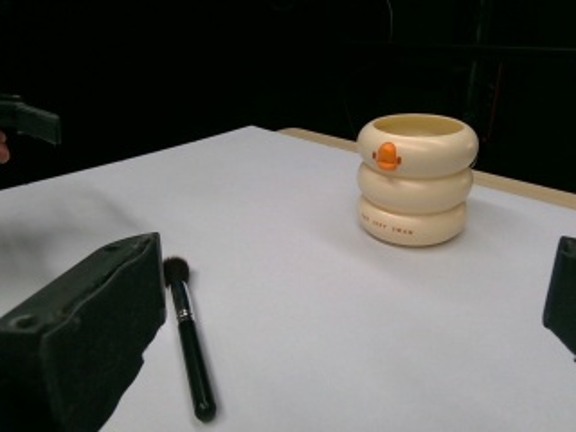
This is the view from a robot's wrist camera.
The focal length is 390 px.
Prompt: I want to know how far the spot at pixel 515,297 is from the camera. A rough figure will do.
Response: 27cm

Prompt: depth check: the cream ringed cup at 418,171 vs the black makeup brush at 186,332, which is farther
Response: the cream ringed cup

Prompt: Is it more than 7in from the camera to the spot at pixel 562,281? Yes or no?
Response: no

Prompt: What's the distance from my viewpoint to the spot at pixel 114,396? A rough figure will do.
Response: 6cm

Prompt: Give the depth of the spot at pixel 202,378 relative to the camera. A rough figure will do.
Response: 22cm

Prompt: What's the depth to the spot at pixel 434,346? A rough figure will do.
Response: 24cm

